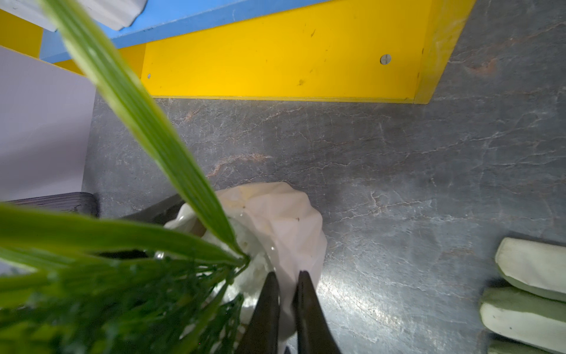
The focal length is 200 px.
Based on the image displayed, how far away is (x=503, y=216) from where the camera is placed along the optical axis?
15.6 cm

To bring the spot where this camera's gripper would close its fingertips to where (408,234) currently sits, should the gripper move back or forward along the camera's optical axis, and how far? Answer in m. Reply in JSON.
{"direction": "forward", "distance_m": 0.090}

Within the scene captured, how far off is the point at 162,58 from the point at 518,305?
0.54m

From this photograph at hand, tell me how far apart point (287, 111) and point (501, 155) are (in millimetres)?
204

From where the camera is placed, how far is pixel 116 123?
0.47m

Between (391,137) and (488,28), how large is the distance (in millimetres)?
109

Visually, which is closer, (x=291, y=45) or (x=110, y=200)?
(x=291, y=45)

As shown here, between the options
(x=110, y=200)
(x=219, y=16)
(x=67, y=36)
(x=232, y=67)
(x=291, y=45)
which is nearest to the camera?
(x=67, y=36)

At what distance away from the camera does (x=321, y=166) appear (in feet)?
0.75

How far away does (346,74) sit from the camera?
0.21 metres

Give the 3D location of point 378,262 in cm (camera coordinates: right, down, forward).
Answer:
(9.2, 8.3, 19.5)

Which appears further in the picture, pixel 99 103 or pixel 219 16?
pixel 99 103

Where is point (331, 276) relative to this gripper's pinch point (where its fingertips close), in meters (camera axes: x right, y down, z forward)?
(0.050, 0.055, 0.120)

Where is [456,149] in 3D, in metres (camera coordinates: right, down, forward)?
(0.150, -0.018, 0.172)

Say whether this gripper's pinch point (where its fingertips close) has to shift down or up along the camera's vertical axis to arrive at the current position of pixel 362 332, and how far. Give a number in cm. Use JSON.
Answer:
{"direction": "down", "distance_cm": 9.9}

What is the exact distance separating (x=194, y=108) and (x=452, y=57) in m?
0.34

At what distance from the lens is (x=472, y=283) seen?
0.533 ft

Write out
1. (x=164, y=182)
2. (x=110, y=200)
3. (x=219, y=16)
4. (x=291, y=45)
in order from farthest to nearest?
(x=110, y=200)
(x=164, y=182)
(x=291, y=45)
(x=219, y=16)

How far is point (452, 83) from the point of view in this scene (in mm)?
177

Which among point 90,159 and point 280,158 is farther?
point 90,159

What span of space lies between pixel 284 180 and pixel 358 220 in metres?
0.10

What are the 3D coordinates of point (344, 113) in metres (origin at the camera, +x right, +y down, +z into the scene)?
(0.066, -0.061, 0.220)

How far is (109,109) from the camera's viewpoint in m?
0.49

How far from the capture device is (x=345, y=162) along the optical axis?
21.5 cm

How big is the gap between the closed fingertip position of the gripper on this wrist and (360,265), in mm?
137

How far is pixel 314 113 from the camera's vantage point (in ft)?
0.78

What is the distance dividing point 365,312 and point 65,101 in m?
0.77
